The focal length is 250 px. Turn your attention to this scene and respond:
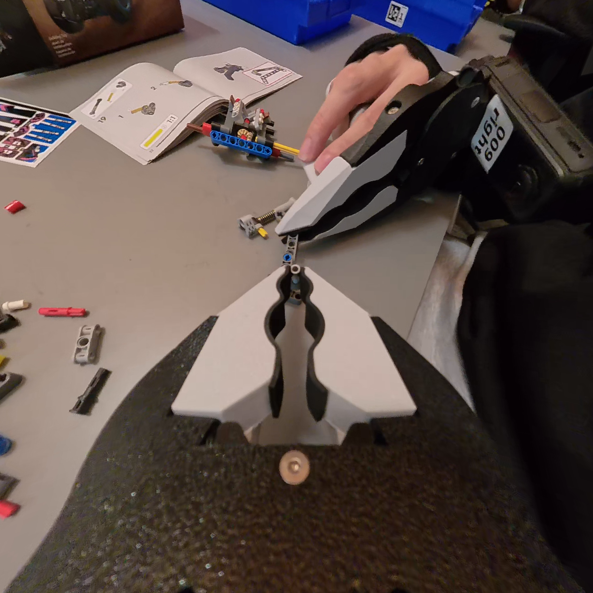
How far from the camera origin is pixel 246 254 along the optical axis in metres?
0.20

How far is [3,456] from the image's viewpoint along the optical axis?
12.2 cm

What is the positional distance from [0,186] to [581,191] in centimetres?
38.9

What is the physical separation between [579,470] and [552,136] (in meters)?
0.19

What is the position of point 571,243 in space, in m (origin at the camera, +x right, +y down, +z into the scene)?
(0.235, -0.045, 0.213)

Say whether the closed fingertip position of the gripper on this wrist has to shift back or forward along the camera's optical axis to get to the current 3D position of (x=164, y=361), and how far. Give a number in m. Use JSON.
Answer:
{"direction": "back", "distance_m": 0.074}

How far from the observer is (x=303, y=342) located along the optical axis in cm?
17.1

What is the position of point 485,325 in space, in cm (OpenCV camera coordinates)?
(16.1, 2.5, 21.3)

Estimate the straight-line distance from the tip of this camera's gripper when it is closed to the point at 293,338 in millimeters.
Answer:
47

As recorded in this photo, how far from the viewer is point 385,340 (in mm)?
86

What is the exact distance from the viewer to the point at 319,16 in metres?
0.38

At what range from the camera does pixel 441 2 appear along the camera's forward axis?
493mm

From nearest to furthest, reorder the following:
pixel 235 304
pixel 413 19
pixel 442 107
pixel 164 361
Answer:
1. pixel 164 361
2. pixel 235 304
3. pixel 442 107
4. pixel 413 19

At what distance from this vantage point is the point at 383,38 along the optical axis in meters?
0.17

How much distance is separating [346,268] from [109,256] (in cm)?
17.9

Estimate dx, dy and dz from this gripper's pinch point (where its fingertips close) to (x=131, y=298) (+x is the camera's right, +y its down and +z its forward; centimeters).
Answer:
(-11.2, 1.6, 1.5)

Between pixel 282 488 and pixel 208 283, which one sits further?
pixel 208 283

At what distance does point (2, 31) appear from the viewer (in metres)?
0.23

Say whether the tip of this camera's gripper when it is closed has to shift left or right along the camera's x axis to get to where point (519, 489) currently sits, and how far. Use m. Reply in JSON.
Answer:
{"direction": "right", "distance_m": 0.148}

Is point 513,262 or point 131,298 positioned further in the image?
point 513,262

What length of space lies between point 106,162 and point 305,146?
0.592 feet

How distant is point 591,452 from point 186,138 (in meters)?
0.38

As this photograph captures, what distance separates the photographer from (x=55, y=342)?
148 millimetres

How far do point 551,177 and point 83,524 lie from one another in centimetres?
22.6

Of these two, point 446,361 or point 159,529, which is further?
point 446,361

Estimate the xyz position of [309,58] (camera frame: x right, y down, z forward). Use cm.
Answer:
(2.0, -36.4, 38.1)

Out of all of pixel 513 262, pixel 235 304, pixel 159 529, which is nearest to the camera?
pixel 159 529
